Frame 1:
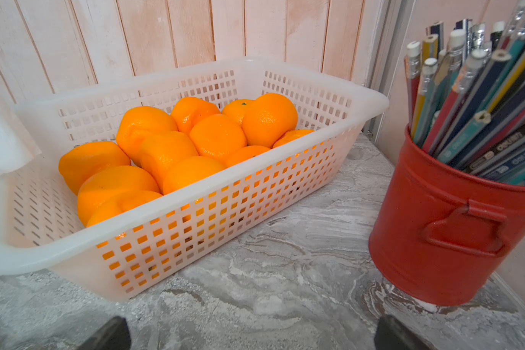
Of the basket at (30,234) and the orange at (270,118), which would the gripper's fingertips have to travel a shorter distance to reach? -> the basket
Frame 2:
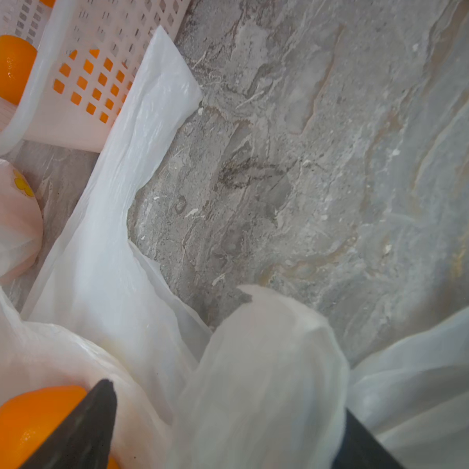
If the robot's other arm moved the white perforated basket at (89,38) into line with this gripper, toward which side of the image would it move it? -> right
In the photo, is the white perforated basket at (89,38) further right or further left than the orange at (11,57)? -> right
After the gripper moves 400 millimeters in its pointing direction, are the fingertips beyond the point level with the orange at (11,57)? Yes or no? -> yes
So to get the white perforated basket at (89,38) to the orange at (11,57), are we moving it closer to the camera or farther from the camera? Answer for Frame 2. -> farther
